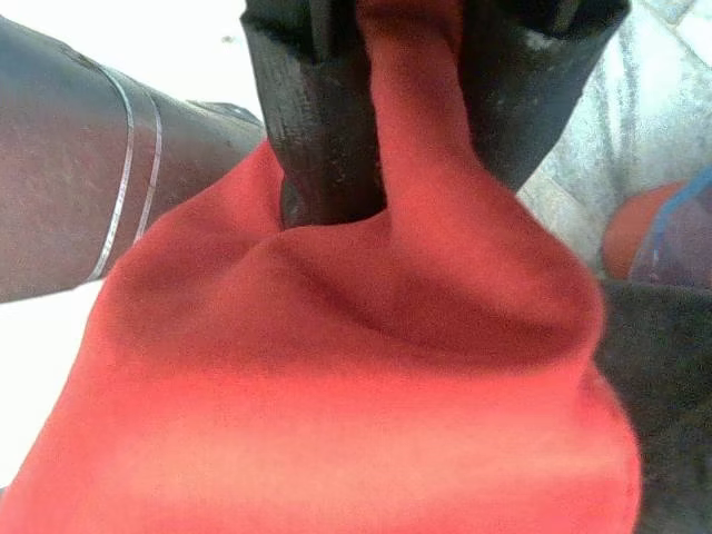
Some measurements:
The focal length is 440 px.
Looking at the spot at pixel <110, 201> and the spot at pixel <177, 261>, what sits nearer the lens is the spot at pixel <177, 261>.
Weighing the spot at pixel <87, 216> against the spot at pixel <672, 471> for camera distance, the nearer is the spot at pixel <87, 216>.
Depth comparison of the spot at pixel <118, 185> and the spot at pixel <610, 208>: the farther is the spot at pixel <610, 208>.
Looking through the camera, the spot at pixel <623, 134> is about 67.1 cm away.
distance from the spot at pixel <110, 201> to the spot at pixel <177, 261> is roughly 8.0 cm
